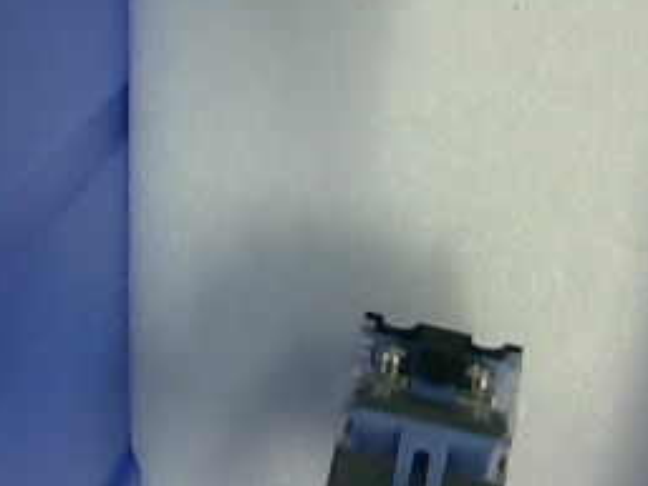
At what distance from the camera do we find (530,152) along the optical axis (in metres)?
0.216

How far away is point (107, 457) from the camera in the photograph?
0.785 ft

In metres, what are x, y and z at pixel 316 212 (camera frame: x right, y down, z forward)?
(-0.001, -0.006, 0.226)

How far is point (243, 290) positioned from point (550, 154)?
6.7cm

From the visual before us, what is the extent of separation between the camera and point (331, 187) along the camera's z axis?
223 mm

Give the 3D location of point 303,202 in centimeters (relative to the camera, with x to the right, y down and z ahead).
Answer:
(-0.4, -0.8, 22.6)

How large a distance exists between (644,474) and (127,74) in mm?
131

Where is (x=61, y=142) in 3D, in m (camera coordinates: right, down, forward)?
(-0.043, -0.017, 0.190)

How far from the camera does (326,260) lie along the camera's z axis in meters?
0.230

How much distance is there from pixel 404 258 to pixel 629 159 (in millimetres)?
46

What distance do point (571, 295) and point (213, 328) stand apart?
72 millimetres

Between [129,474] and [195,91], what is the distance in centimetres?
8.6

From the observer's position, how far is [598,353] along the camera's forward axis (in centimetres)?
23.1

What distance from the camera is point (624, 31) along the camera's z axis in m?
0.204

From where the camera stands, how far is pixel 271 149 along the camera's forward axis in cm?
22.2

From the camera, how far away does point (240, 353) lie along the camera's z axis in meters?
0.241

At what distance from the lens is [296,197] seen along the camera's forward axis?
0.225 meters

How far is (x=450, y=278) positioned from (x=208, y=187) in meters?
0.050
